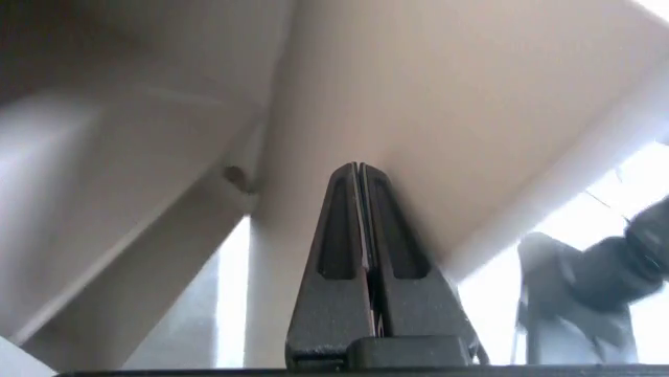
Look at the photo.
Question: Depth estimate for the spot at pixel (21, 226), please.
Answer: Around 33 cm.

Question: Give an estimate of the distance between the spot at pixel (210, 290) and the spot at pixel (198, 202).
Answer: Around 20 cm.

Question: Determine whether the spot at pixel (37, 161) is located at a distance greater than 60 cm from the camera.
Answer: No.

